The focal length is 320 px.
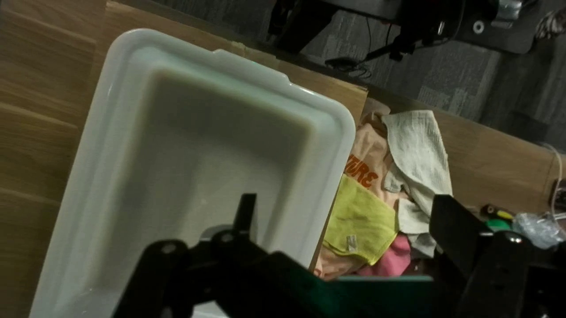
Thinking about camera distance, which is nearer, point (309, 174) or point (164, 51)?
point (164, 51)

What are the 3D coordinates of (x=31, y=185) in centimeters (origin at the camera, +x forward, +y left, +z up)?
(65.0, 50.6, -5.0)

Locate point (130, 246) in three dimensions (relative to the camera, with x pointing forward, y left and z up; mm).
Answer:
(420, 199, -111)

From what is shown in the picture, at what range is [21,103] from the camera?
623 millimetres

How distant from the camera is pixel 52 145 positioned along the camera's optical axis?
644mm

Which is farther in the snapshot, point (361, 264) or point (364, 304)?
point (361, 264)

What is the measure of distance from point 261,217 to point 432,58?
4.966 ft

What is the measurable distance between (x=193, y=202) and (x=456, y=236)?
36.7 centimetres

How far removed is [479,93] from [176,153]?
1.76 meters

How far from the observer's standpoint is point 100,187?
347 millimetres

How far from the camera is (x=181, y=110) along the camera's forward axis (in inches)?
15.59

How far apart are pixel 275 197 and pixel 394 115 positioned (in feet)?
1.37

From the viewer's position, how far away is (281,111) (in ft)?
1.40

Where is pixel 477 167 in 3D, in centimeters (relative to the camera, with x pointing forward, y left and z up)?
(82.3, -49.0, -1.8)

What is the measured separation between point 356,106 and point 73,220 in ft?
1.23

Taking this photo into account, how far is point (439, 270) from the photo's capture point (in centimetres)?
84.0

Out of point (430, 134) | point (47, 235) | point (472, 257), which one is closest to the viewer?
point (472, 257)

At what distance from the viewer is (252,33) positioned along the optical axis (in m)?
1.39

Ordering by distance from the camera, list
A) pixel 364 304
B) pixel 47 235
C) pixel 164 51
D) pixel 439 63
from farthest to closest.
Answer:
pixel 439 63 → pixel 47 235 → pixel 164 51 → pixel 364 304

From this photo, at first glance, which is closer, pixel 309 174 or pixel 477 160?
pixel 309 174

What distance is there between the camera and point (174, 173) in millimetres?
421

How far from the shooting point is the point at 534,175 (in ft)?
2.81

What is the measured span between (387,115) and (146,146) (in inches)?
21.25
